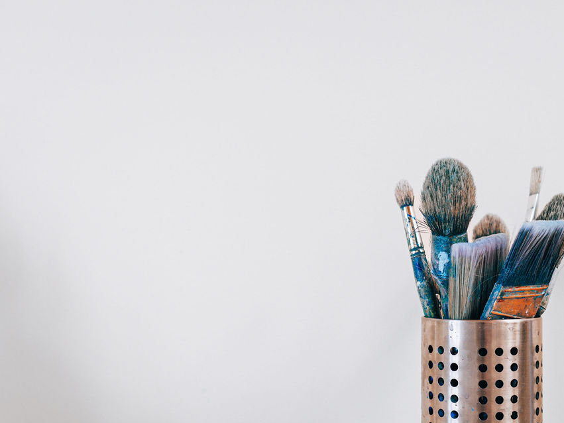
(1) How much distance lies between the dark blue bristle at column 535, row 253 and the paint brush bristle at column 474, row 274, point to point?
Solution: around 6.1 cm
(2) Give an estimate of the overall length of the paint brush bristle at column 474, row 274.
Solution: around 8.7 cm
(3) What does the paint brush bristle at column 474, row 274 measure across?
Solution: around 4.6 cm
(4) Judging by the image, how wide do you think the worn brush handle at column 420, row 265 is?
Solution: around 1.5 cm
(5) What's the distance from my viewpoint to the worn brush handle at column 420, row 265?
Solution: around 81.4 cm
